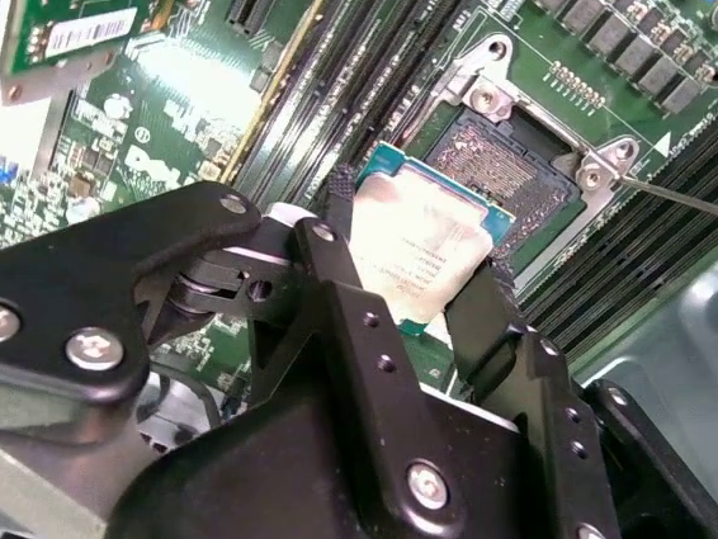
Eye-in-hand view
The 3D distance between the point at (395, 8) and the point at (695, 296) comes to 6.1 in.
The point at (284, 441) appears at a camera distance of 2.6 in.
Of the point at (703, 20) and the point at (528, 251), the more remote from the camera is the point at (528, 251).
From the lens, the point at (395, 8) is about 5.8 in away.
Of the point at (695, 296) and the point at (204, 80), nearest the camera position is the point at (204, 80).
The distance from the camera to the point at (558, 183) is 6.7 in.
